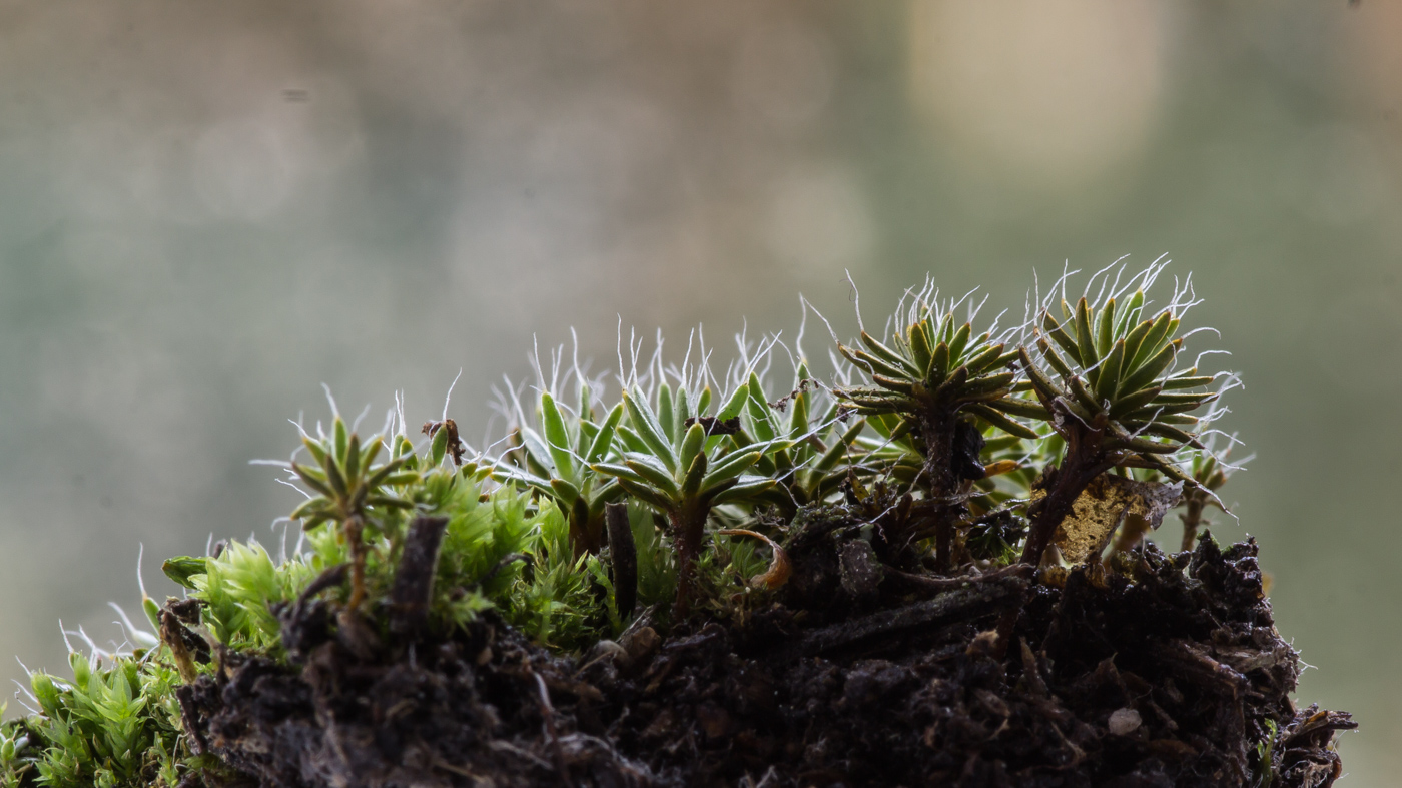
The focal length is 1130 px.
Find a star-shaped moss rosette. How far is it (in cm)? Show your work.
Location: (1114, 391)
Edge pixels: (1034, 563), (1156, 265)
Span in pixels = sqrt((1156 - 1034)^2 + (563 - 265)^2) = 322 px
True span ≈ 1.2 cm
Depth = focal length * true span / span in pixels = 1130 * 1.2 / 322 = 4.2 cm
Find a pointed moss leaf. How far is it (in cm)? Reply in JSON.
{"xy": [556, 437], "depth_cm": 5.0}
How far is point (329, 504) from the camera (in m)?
0.04
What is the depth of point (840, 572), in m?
0.04
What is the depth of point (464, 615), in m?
0.04
